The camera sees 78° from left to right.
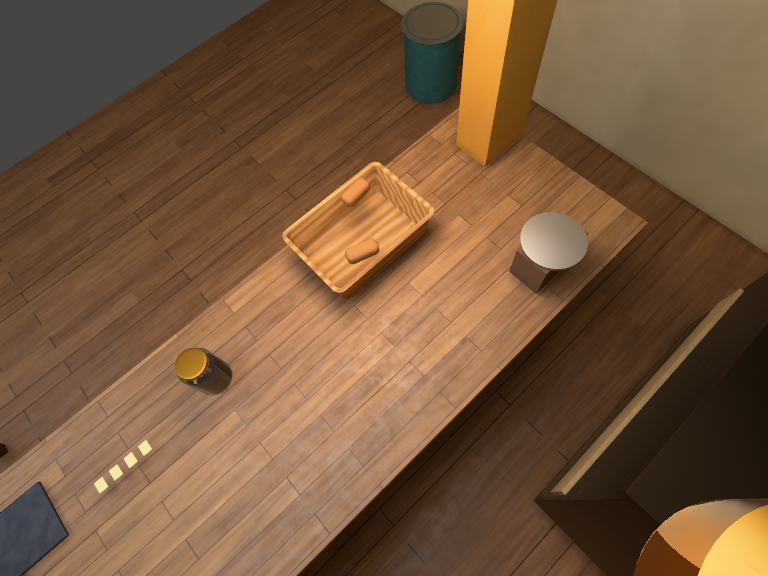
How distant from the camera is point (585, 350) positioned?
2.778 meters

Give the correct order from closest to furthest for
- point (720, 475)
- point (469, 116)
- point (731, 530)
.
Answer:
point (731, 530) < point (720, 475) < point (469, 116)

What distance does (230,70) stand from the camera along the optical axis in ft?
13.004

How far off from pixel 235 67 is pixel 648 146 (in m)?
3.205

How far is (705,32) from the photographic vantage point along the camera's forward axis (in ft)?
7.780

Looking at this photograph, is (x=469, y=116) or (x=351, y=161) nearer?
(x=469, y=116)

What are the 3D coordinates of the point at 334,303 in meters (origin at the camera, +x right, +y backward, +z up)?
(-0.200, -1.935, -0.063)

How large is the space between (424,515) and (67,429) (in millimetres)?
1697

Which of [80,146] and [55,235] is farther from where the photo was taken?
[80,146]

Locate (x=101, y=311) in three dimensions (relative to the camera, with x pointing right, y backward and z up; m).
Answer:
(-1.855, -3.139, -0.154)

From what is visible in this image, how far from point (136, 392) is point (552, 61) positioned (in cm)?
313.7

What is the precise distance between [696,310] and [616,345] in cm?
53.6

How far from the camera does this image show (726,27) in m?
2.287

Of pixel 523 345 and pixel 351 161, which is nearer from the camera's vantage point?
pixel 523 345

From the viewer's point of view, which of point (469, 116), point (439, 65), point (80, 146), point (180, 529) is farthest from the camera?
point (80, 146)

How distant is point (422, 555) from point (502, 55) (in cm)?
229.7

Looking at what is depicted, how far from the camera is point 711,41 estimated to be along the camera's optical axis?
2378mm

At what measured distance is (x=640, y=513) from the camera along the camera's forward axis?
1.220 meters

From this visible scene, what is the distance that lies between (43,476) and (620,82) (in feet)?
11.530

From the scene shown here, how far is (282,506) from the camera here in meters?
1.640

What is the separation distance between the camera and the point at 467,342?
1824mm

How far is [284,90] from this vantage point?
3.821 metres

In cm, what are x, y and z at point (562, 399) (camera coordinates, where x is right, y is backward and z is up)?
(99.9, -267.7, -62.4)
